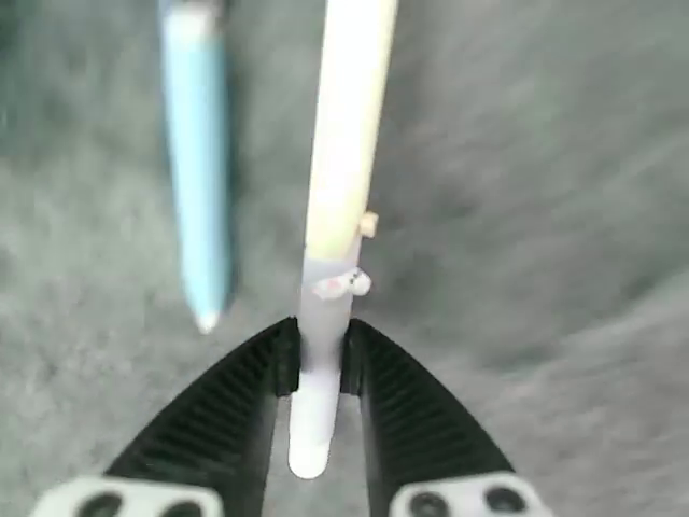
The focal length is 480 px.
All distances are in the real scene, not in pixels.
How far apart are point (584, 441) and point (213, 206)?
134mm

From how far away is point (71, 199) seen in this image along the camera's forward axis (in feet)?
0.41

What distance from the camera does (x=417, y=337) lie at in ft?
0.46

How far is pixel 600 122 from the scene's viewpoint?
116 millimetres

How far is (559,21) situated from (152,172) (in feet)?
0.33

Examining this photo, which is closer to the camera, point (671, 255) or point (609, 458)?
point (671, 255)

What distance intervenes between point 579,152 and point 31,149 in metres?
0.13

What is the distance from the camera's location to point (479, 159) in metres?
0.12

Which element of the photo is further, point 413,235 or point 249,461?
point 413,235

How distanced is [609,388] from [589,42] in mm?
99

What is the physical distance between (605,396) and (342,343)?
0.279 feet

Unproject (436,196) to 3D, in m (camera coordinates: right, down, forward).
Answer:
(0.021, -0.016, 0.124)

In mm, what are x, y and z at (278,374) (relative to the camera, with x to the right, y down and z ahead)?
(-18, 27, 114)

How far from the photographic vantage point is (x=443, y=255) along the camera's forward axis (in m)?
0.13

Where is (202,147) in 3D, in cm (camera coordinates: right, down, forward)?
(-3.6, -2.6, 11.4)

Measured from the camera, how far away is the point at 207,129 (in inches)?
4.42

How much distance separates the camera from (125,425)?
15.7cm

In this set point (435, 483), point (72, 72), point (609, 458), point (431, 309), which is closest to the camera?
point (435, 483)

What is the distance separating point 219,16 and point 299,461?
119 mm

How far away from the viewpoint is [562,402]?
0.15 m

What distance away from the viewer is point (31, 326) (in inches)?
5.59

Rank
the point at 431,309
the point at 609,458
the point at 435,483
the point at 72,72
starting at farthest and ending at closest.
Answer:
the point at 609,458 > the point at 431,309 > the point at 72,72 > the point at 435,483
